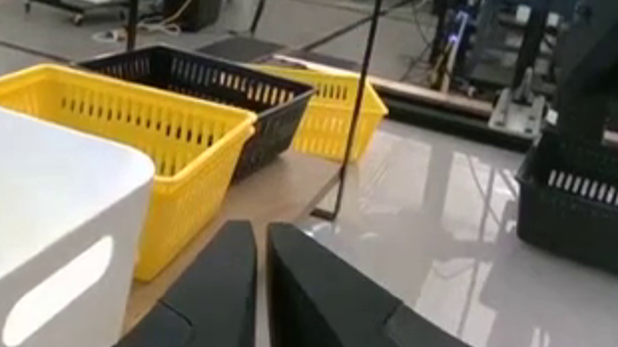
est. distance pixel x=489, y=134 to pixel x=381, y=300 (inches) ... 28.5
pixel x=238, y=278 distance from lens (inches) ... 3.2
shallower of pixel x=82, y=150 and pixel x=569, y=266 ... pixel x=82, y=150
